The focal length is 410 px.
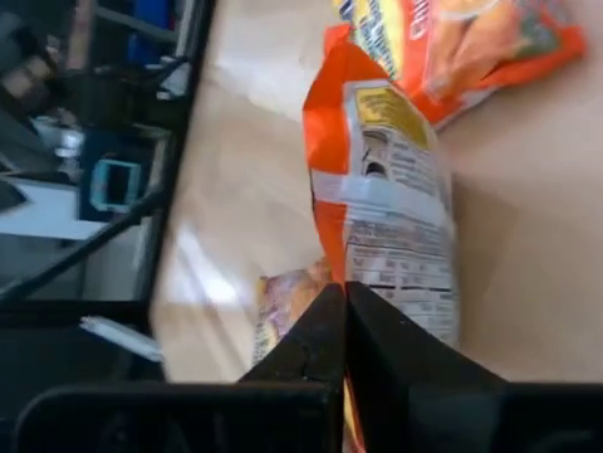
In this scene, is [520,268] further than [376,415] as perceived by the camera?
Yes

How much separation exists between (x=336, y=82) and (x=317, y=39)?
0.811 feet

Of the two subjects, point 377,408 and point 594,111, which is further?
point 594,111

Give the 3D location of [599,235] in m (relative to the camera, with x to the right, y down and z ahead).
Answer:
(0.114, 0.004, 0.154)

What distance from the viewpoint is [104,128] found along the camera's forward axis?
22.94 inches

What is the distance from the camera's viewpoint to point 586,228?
0.520 feet

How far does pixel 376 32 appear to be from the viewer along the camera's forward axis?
0.751 feet

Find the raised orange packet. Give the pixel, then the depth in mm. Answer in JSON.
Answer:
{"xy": [381, 215], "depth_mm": 127}

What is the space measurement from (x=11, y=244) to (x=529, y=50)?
5.138m

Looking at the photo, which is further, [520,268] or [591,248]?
[520,268]

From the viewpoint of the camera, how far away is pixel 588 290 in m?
0.155

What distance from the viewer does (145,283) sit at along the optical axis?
0.731 m

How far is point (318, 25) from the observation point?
0.345 metres

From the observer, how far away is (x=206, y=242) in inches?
20.74

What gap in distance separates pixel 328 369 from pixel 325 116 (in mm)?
84

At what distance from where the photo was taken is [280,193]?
371mm

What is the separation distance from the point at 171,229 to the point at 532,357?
24.03 inches

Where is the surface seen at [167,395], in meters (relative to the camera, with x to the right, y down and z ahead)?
(-0.011, 0.015, 0.035)
